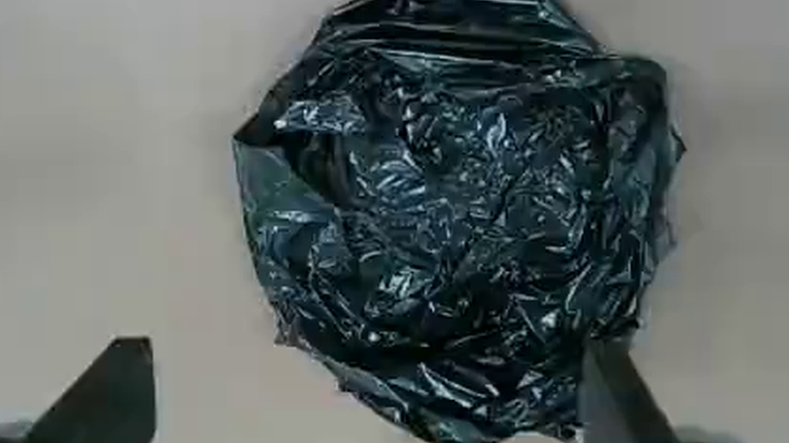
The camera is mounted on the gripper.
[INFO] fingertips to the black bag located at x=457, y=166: 415 mm.
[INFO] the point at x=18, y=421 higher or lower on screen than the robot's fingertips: Lower.
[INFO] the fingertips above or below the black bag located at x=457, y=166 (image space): Below.
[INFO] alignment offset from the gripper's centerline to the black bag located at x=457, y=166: 36 mm to the right; 41 mm down.
